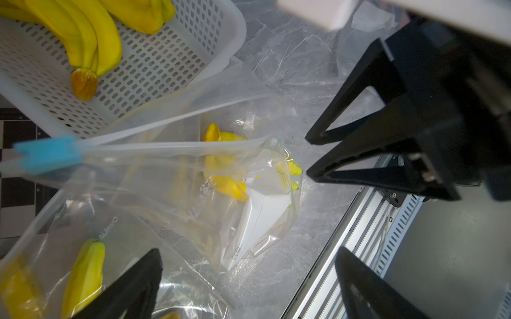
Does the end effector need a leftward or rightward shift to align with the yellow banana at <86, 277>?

Left.

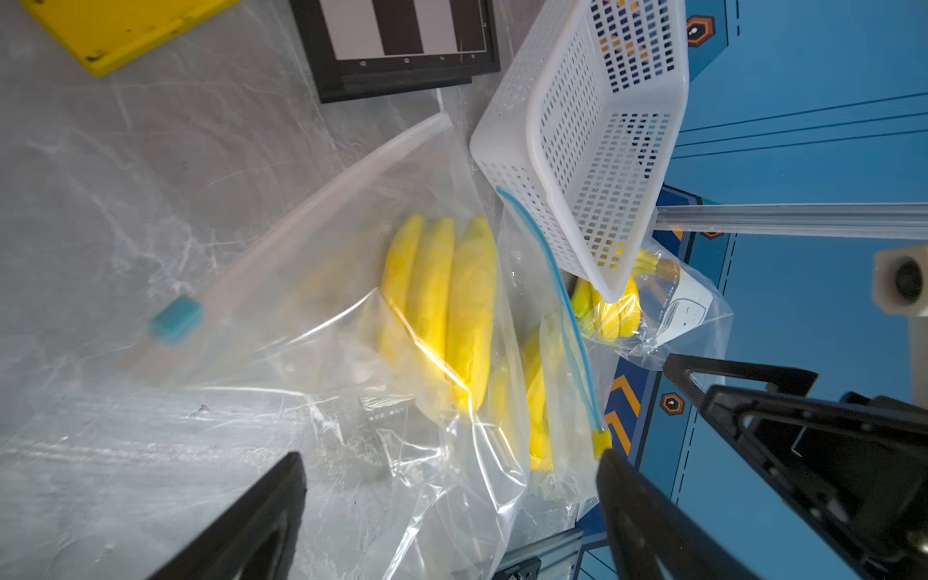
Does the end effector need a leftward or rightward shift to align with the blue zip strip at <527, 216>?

Right.

